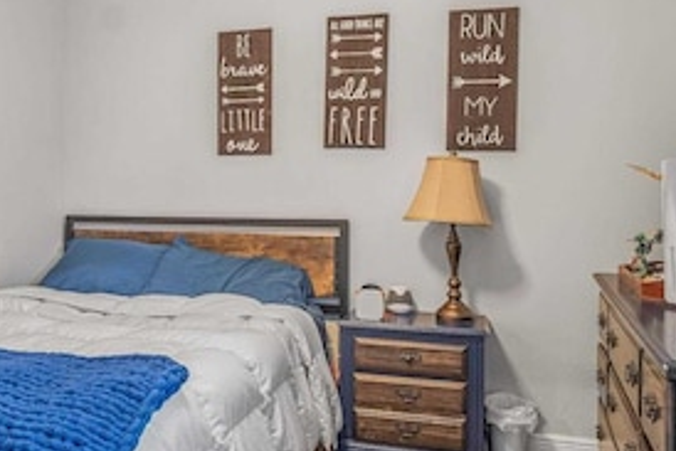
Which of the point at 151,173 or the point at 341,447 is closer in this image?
the point at 341,447

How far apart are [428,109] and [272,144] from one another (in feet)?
2.56

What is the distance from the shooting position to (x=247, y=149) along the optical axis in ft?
11.4

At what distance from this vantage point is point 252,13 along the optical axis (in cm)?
346

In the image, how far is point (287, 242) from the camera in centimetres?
339

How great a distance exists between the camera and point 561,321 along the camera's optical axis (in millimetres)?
3210

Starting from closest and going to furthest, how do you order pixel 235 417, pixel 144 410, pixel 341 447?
pixel 144 410 → pixel 235 417 → pixel 341 447

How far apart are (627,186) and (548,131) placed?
1.30ft

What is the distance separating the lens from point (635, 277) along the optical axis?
2.37 metres

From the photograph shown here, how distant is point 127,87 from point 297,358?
6.21 feet

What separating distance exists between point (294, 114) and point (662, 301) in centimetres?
188

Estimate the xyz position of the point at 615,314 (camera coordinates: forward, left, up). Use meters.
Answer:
(2.20, -0.82, -0.26)

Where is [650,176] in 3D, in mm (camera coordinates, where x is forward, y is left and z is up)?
(2970, -1250, 210)

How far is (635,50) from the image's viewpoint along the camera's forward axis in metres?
3.09

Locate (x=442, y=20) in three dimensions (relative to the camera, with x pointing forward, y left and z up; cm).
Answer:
(325, -47, 96)

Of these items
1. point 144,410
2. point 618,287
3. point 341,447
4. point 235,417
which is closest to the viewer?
point 144,410

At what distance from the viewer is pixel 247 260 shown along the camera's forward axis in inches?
129

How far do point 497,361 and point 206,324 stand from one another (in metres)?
1.42

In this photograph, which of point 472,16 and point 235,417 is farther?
point 472,16

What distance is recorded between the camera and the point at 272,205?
3.48m

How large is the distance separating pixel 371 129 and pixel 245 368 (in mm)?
1544

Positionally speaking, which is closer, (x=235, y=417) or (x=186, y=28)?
(x=235, y=417)

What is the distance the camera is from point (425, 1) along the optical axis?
327 cm
